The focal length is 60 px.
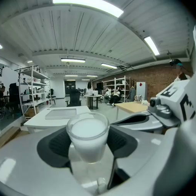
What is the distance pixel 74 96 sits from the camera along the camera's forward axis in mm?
2259

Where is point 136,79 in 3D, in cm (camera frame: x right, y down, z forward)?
(252.4, -120.8, 338.9)

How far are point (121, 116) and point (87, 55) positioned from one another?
3.03 metres

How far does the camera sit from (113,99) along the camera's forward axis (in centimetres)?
356.4

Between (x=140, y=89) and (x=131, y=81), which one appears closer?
(x=140, y=89)

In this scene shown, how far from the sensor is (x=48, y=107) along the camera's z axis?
235.8 cm

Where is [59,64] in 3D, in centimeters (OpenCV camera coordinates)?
(-248.9, -223.4, 299.2)

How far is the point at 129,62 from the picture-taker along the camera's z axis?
10.485ft

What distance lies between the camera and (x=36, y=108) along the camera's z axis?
119.3 cm

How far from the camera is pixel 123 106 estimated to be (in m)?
1.07

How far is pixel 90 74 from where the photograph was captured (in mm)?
5491

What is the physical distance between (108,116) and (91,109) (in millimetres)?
926

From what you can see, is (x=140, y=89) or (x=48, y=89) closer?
(x=140, y=89)

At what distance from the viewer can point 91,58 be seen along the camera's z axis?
2.73 meters

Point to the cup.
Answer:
[88,137]

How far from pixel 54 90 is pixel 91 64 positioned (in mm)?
4659

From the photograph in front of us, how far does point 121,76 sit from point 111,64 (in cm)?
134.5

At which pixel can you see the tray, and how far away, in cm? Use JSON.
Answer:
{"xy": [60, 112], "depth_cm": 59.9}

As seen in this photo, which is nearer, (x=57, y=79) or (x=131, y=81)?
(x=131, y=81)
